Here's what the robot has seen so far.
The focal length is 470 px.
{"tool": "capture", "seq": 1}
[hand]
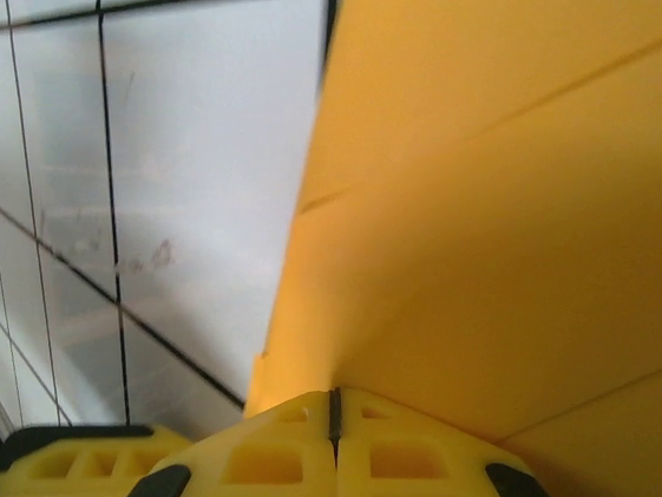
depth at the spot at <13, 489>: 113 millimetres
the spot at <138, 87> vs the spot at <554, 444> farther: the spot at <138, 87>
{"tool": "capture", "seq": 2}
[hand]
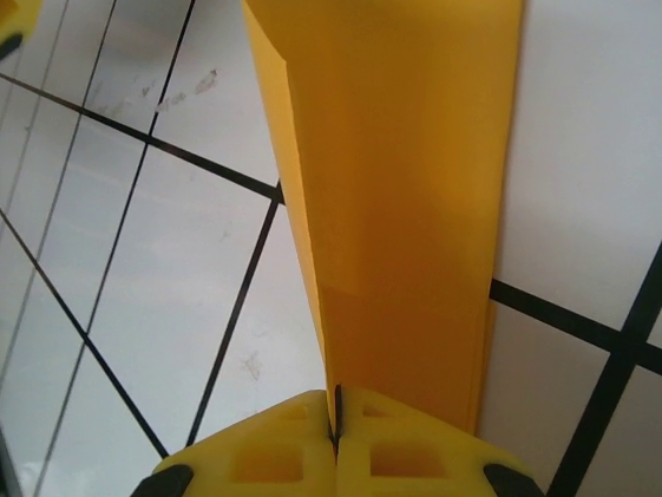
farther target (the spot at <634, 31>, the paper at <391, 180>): the paper at <391, 180>
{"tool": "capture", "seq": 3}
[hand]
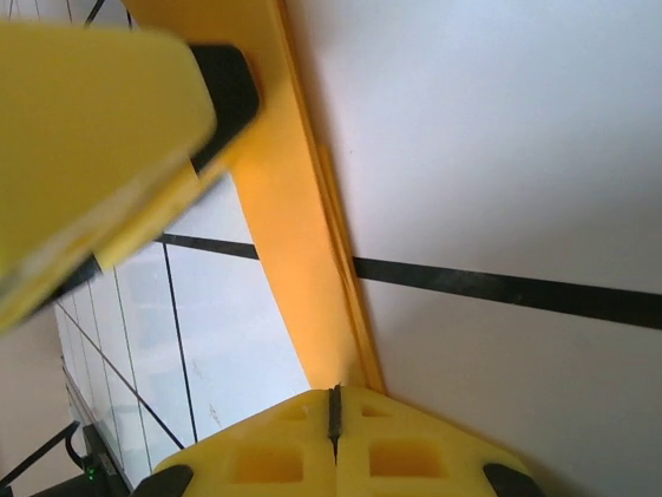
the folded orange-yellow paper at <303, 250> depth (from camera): 96 millimetres
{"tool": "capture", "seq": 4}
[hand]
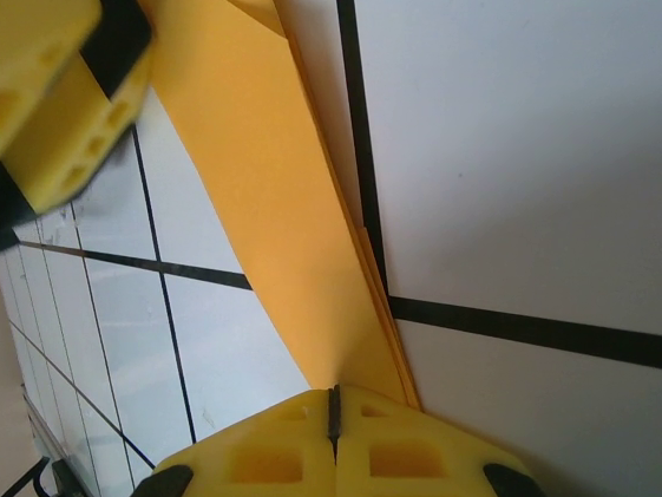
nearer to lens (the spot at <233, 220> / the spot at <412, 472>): the spot at <412, 472>
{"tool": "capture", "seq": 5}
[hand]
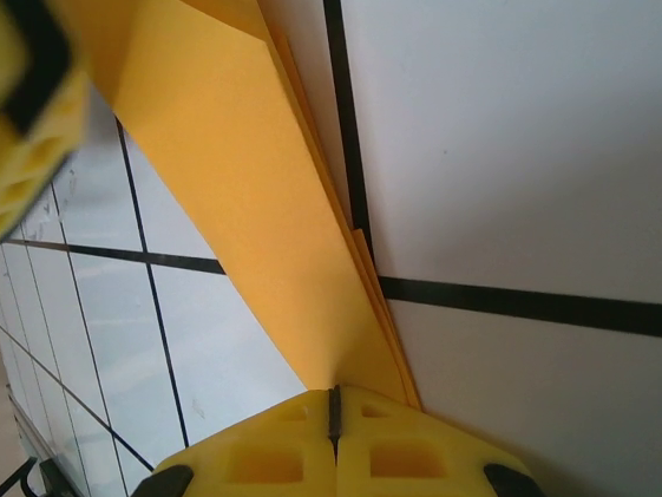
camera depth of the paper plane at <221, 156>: 92 millimetres
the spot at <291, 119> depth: 79 millimetres
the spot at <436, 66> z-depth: 64 millimetres
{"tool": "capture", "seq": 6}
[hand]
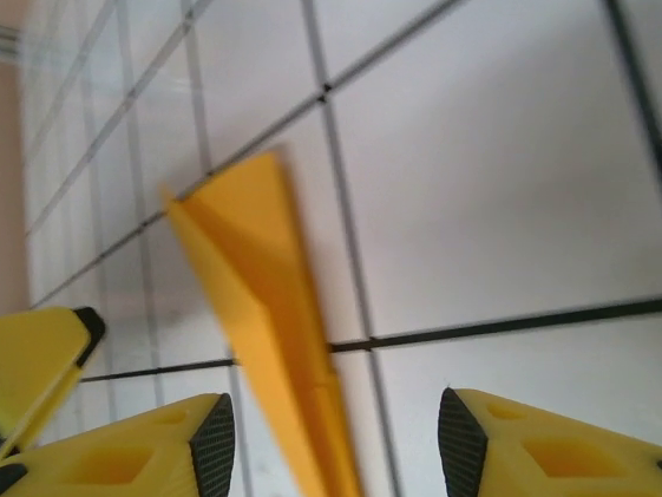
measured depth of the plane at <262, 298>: 211 millimetres
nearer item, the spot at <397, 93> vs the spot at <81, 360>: the spot at <397, 93>
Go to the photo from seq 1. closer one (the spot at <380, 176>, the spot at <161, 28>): the spot at <380, 176>
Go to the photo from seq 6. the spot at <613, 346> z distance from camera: 112 millimetres
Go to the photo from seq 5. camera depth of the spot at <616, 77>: 50 millimetres
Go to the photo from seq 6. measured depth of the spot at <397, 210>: 161 millimetres
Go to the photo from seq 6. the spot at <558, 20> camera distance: 120 millimetres
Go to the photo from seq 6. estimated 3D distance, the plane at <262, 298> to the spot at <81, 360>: 88 millimetres
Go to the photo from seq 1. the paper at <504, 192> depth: 64 millimetres
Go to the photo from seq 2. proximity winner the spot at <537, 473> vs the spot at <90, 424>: the spot at <537, 473>
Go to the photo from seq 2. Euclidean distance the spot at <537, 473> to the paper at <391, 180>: 67 millimetres
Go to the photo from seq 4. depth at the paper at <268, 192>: 97 millimetres
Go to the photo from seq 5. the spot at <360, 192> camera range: 80 millimetres
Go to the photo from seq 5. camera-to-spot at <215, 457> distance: 66 millimetres
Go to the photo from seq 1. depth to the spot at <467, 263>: 70 millimetres
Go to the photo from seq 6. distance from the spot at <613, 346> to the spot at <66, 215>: 511 millimetres
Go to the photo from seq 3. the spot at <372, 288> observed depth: 87 millimetres
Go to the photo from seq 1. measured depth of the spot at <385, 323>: 83 millimetres
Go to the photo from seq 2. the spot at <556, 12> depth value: 96 millimetres
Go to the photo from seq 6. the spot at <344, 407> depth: 181 millimetres
